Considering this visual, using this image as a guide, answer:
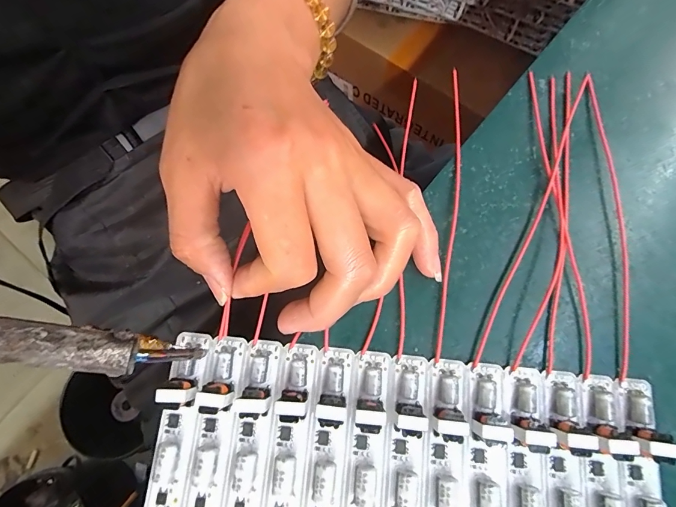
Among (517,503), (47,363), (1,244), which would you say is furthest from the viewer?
(1,244)

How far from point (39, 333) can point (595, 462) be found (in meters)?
0.200

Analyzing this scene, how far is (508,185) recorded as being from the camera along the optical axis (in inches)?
6.76

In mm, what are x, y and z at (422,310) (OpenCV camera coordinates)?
(36, 25, 161)

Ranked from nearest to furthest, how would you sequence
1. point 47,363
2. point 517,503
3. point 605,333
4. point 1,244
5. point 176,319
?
point 47,363 → point 517,503 → point 605,333 → point 176,319 → point 1,244

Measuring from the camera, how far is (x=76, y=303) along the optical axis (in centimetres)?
32.3

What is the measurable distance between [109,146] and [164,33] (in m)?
0.106

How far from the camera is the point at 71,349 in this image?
113 mm

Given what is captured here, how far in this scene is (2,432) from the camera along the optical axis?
85.8 cm

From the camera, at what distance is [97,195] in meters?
0.261

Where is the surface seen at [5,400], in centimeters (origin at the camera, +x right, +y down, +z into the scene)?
(-78.6, 34.8, 87.9)

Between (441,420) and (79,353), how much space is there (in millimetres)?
123

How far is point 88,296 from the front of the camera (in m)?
0.318

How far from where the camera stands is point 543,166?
0.572ft

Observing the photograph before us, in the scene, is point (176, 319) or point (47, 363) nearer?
point (47, 363)

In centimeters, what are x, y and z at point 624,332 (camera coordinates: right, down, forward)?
(11.9, 3.3, 15.6)

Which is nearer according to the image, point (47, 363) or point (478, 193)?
point (47, 363)

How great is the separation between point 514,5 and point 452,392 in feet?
1.842

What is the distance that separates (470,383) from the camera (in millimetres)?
151

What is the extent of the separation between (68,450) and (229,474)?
0.967 meters

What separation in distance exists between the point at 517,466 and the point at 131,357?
0.146m

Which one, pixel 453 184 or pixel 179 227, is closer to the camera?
pixel 179 227

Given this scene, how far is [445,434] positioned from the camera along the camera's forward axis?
136 mm
